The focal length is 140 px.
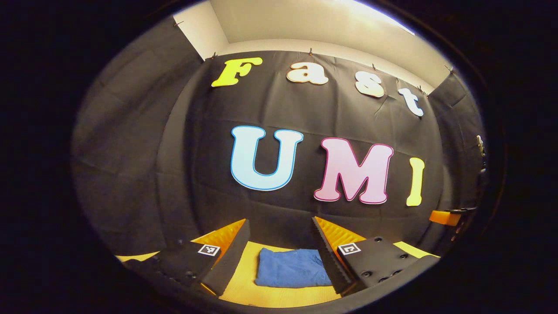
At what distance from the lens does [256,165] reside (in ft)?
1.971

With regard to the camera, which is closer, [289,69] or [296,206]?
[296,206]

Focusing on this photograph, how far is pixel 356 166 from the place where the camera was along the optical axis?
51.2 centimetres

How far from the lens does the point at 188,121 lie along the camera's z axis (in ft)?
2.261

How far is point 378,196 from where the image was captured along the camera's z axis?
1.549 feet

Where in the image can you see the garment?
(291, 267)

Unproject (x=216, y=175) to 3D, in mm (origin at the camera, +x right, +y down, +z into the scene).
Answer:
(-300, 88, 638)

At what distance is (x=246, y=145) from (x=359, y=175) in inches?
20.42

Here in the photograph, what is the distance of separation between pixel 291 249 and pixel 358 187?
0.439 metres

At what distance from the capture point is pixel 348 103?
0.551 meters

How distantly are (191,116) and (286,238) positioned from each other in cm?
92.2

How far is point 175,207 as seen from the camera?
1.867 feet

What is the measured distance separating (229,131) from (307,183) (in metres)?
0.457

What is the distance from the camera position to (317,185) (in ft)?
1.774

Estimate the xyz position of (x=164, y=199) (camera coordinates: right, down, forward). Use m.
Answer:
(-0.594, 0.237, 0.527)

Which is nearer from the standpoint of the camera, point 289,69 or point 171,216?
point 171,216

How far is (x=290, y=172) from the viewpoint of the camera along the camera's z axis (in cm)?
56.5
